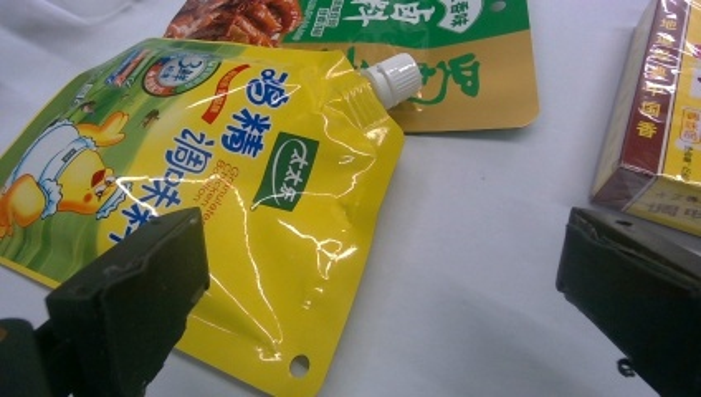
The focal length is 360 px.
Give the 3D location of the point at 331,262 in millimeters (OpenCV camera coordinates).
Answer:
(-7, 23, 131)

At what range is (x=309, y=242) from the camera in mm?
133

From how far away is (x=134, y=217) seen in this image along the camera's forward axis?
0.14 m

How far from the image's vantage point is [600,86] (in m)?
0.17

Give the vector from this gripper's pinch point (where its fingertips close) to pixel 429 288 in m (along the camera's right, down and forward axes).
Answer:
(0.021, 0.027, 0.021)

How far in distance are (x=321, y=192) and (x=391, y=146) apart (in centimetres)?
3.5

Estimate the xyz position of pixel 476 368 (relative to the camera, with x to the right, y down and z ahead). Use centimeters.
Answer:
(4.2, 5.6, 11.8)

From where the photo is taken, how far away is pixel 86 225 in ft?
0.48

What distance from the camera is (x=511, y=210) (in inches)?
5.65

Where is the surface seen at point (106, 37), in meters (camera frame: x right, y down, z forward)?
(-0.178, -0.118, 0.261)

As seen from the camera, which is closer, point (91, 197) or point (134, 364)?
point (134, 364)

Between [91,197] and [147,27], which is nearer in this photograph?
[91,197]

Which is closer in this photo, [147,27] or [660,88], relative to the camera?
[660,88]

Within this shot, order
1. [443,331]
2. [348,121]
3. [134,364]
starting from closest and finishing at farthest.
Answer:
[134,364], [443,331], [348,121]

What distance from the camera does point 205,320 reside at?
0.424 feet

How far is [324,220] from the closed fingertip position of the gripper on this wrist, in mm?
30

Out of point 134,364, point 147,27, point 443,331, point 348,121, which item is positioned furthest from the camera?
point 147,27

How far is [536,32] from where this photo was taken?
196 mm

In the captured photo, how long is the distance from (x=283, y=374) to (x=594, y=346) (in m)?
0.10

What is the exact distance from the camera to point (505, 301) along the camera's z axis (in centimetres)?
12.7

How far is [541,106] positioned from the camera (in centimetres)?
16.7

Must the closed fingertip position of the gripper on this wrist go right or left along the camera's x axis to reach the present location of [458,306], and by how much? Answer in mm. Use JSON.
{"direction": "right", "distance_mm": 30}

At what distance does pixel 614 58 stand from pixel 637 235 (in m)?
0.15

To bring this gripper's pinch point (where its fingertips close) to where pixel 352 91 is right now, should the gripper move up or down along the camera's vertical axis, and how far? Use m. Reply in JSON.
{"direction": "up", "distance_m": 0.051}

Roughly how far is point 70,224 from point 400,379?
145mm

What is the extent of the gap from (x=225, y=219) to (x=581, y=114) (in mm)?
161

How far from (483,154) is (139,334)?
0.14 metres
